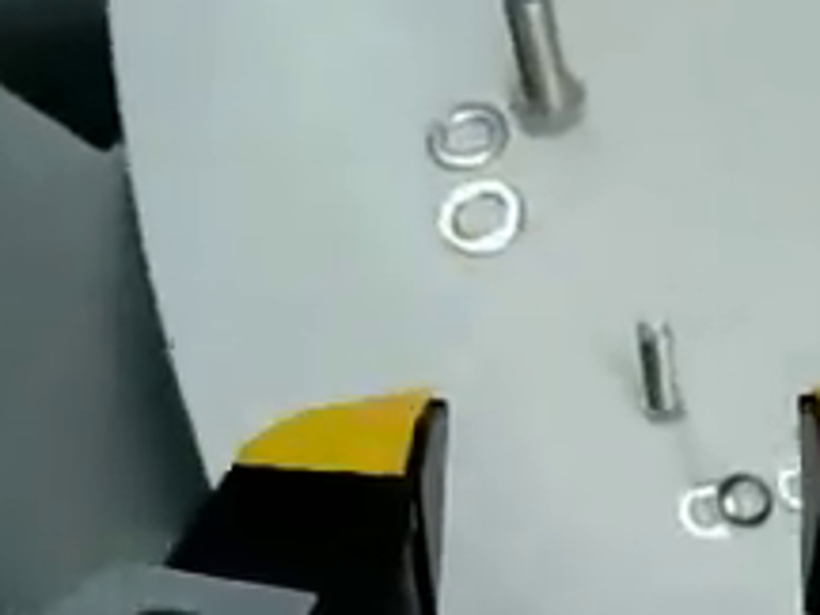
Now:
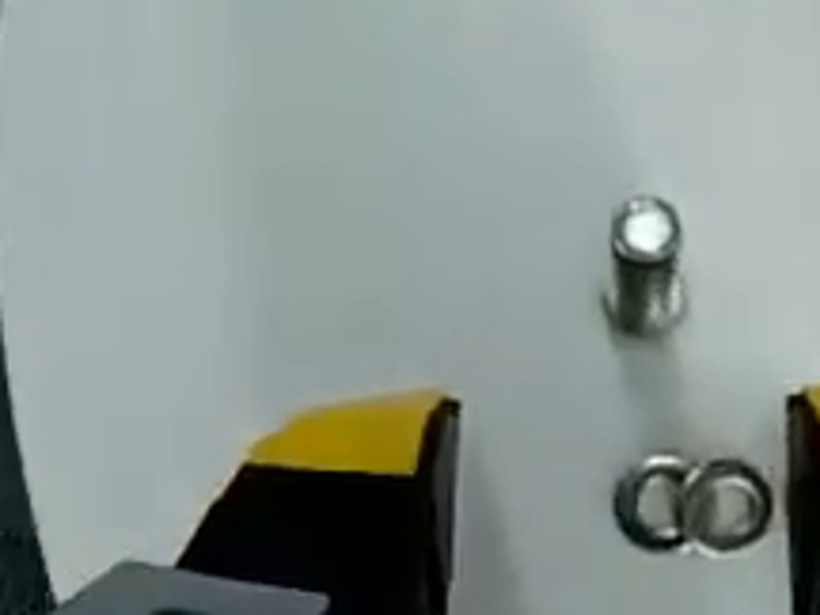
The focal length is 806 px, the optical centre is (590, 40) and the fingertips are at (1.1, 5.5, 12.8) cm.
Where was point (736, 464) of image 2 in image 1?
[746, 475]
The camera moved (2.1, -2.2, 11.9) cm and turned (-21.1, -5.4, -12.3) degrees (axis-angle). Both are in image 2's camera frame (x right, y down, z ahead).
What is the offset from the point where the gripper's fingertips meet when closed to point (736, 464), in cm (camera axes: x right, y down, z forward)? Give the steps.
In image 1: (746, 475)
Lens distortion: too large to triangulate
Depth ~ 13.7 cm
Right of the camera ~ 2.8 cm
Down from the camera ~ 8.1 cm
From the fingertips = (right, down, depth) - fingertips = (2.8, 8.1, 13.7) - (1.1, 5.5, 12.8) = (1.7, 2.6, 0.9) cm
Between the fingers? no
